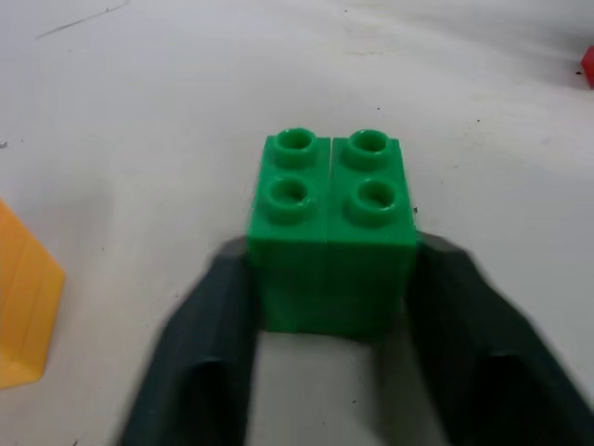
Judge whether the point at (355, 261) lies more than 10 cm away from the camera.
nope
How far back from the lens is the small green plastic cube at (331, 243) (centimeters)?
7.2
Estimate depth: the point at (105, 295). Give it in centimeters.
9.7
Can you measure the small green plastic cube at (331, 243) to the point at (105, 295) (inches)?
2.5
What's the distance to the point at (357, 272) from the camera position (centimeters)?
7.7
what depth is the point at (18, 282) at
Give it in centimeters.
7.9
